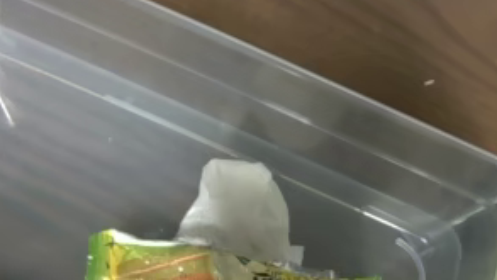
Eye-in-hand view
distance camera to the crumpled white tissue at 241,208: 27.2 centimeters.
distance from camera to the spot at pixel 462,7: 37.5 centimeters.
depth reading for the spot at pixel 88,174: 30.7 centimeters.
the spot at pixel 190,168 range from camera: 31.2 centimeters.
